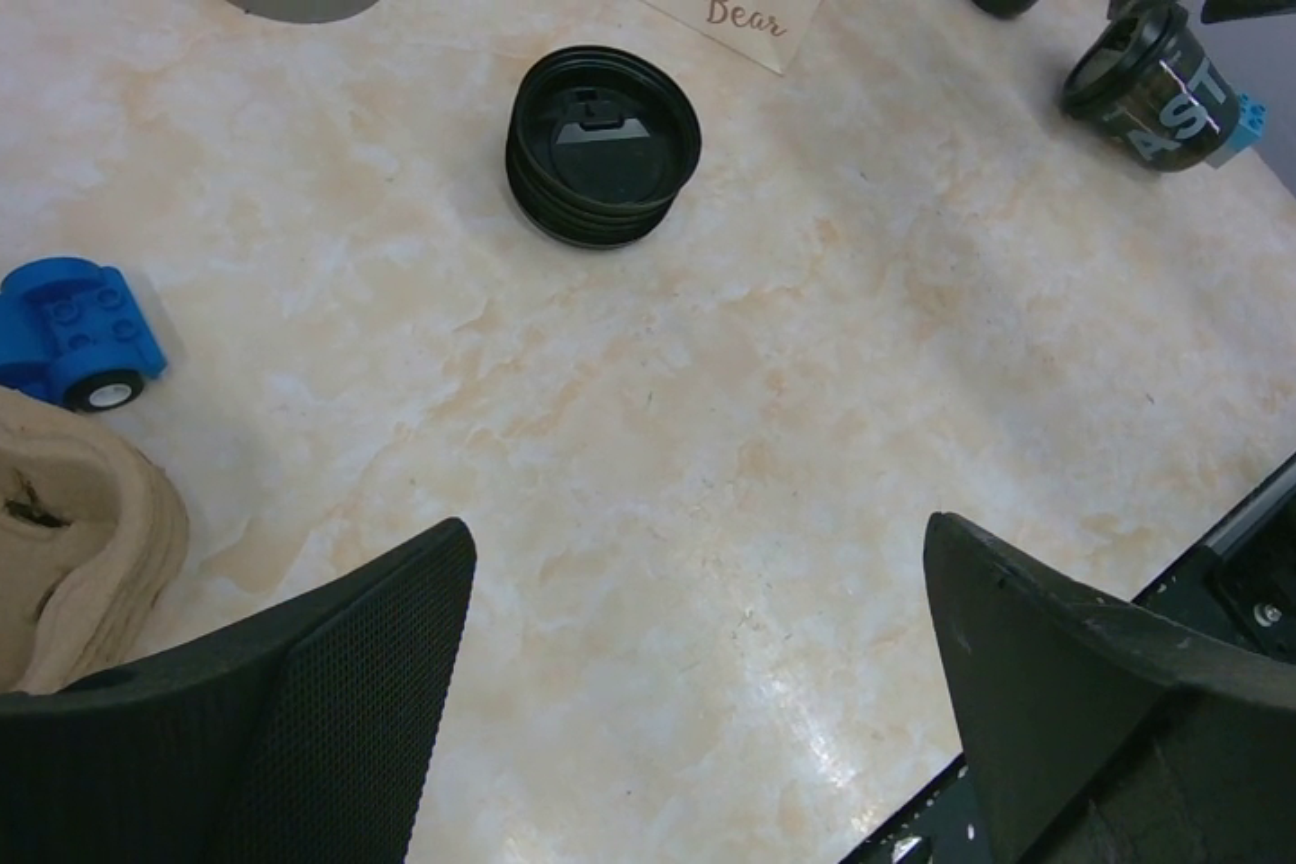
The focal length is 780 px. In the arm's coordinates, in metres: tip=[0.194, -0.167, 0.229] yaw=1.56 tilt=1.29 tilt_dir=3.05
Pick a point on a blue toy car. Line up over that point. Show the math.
Blue toy car: at (49, 333)
Spot straight below the gripper: (565, 668)
Offset right in the picture: about -0.219 m
Offset up in the picture: about 0.119 m
Picture right, in the arm's axes = (cos(yaw), sin(yaw)) = (cos(1.56), sin(1.56)) = (0.011, 1.000)
Picture up, in the arm's axes = (-sin(yaw), cos(yaw)) = (-1.000, 0.011)
Move = offset right * picture right + offset up * picture up = -0.219 * (0.011, 1.000) + 0.119 * (-1.000, 0.011) = (-0.121, -0.218) m
Target = tip + move = (0.194, -0.167) + (-0.121, -0.218) = (0.073, -0.385) m
Distance to move = sqrt((-0.121)^2 + (-0.218)^2) = 0.249 m
Already lined up (within 0.02 m)? 0.249 >= 0.02, so no
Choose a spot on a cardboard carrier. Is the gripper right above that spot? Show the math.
Cardboard carrier: at (13, 558)
Spot straight below the gripper: (565, 668)
Offset right in the picture: about -0.197 m
Offset up in the picture: about 0.025 m
Picture right, in the arm's axes = (cos(yaw), sin(yaw)) = (cos(1.56), sin(1.56)) = (0.011, 1.000)
Picture up, in the arm's axes = (-sin(yaw), cos(yaw)) = (-1.000, 0.011)
Move = offset right * picture right + offset up * picture up = -0.197 * (0.011, 1.000) + 0.025 * (-1.000, 0.011) = (-0.027, -0.197) m
Target = tip + move = (0.194, -0.167) + (-0.027, -0.197) = (0.167, -0.364) m
Distance to move = sqrt((-0.027)^2 + (-0.197)^2) = 0.199 m
Lined up (within 0.02 m)? 0.199 >= 0.02, so no
